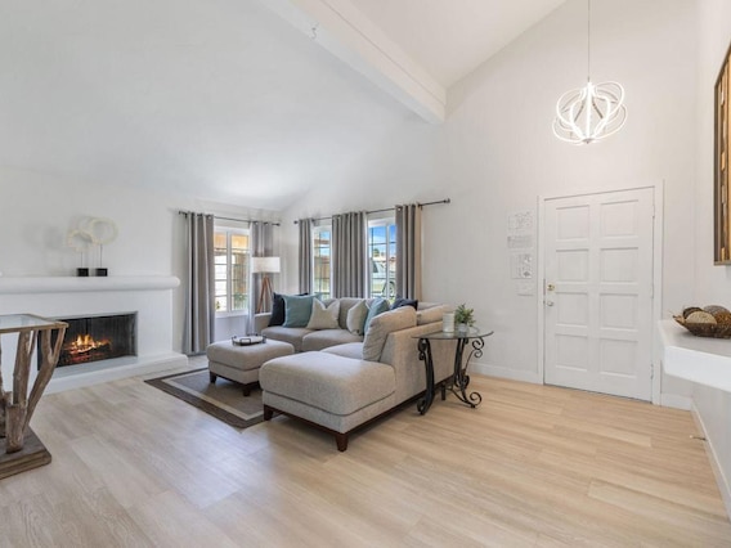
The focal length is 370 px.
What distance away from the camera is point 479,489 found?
6.98ft

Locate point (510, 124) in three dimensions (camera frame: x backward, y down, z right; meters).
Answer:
(-4.17, -1.67, 1.60)

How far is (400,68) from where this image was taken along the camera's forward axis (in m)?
3.79

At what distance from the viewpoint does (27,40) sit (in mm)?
2723

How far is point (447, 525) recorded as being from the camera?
72.1 inches

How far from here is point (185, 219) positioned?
5.26m

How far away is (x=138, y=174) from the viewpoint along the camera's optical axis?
4526 millimetres

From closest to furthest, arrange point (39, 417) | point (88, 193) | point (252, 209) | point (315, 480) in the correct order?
point (315, 480), point (39, 417), point (88, 193), point (252, 209)

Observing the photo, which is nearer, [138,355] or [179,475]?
[179,475]

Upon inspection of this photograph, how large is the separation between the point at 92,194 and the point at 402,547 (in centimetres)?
487

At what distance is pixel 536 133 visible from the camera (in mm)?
4003

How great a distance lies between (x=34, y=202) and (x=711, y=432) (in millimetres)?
6283

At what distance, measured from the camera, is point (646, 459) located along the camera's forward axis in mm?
2459

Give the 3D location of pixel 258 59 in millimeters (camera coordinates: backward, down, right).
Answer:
(-3489, -2012, -1011)

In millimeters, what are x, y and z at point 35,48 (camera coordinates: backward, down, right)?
(-2787, -1709, -2499)

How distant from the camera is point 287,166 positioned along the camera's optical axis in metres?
5.37

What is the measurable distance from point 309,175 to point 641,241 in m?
4.31

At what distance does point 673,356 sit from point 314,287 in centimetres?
530

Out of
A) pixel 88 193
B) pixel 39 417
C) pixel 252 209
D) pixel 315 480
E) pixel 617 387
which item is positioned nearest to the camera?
pixel 315 480

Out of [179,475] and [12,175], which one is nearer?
[179,475]

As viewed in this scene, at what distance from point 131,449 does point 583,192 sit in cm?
442

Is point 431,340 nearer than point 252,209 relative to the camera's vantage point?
Yes

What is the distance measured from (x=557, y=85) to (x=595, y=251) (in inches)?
69.2
